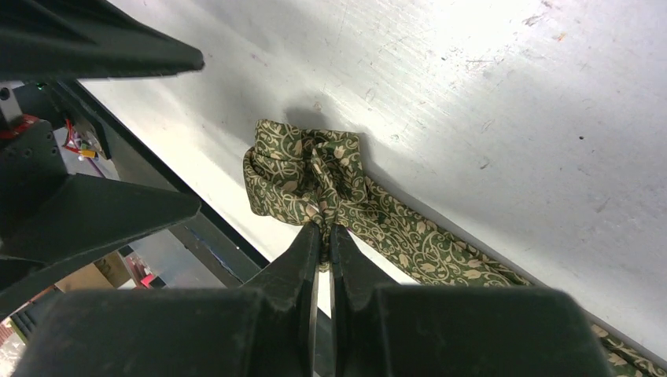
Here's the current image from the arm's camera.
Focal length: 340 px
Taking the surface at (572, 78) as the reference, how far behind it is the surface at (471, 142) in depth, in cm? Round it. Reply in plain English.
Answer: From the camera, the surface at (471, 142) is more distant than the surface at (572, 78) by 3 centimetres.
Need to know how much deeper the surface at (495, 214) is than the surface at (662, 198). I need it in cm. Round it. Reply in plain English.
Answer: In this image, the surface at (495, 214) is behind the surface at (662, 198) by roughly 4 centimetres.
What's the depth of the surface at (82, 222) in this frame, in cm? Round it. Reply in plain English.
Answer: The surface at (82, 222) sits 18 centimetres from the camera.
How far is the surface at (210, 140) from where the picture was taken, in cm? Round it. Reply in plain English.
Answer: The camera is separated from the surface at (210, 140) by 26 centimetres.
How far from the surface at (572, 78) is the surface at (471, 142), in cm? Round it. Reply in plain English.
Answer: The Euclidean distance from the surface at (471, 142) to the surface at (572, 78) measures 4 centimetres.
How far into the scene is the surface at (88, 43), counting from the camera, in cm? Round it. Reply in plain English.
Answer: From where the picture was taken, the surface at (88, 43) is about 12 centimetres away.
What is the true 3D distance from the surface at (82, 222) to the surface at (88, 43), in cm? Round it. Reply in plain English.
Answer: In the real scene, the surface at (82, 222) and the surface at (88, 43) are separated by 10 centimetres, point to point.
